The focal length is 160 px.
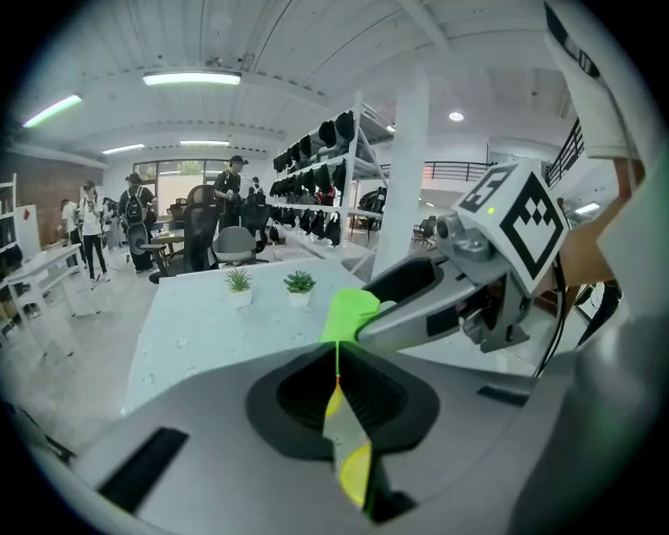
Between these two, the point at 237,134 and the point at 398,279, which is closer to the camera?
the point at 398,279

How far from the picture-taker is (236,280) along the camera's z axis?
33.4 cm

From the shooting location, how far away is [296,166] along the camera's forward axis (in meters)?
2.080

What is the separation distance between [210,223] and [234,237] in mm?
359

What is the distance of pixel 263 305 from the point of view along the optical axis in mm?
364

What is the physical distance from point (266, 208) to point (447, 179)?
6.629 metres

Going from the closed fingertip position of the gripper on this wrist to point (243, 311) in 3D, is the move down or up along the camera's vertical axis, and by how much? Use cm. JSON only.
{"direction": "down", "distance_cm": 5.5}

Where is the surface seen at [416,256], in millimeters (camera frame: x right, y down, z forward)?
(90, -10, 164)

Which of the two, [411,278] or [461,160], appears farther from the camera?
[461,160]

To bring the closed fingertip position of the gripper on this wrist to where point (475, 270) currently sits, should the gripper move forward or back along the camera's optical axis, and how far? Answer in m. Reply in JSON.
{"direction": "back", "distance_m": 0.020}

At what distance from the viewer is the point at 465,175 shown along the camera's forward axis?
14.293 feet

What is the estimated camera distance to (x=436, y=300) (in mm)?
97

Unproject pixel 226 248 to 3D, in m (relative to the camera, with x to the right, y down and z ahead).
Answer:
(-1.111, -0.177, 1.409)

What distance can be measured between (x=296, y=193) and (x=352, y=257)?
1011mm

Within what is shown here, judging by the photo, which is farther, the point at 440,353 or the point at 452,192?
the point at 452,192

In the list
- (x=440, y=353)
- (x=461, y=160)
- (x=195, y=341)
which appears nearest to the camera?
(x=195, y=341)

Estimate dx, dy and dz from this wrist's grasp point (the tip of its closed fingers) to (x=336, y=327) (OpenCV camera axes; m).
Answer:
(-0.008, 0.006, 0.035)

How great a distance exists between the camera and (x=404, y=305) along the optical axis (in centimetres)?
11.3

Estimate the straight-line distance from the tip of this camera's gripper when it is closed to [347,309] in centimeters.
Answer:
3.2

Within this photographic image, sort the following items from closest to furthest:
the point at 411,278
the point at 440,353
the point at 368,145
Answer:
the point at 411,278 < the point at 440,353 < the point at 368,145

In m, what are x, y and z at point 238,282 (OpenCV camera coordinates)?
(-0.228, 0.040, 0.335)

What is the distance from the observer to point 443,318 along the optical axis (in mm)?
95

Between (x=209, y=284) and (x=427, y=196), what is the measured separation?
7.379 m

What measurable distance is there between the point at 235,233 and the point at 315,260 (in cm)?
116.1

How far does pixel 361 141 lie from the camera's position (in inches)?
43.75

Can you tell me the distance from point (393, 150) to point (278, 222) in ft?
6.041

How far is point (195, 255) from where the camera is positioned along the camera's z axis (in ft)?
3.234
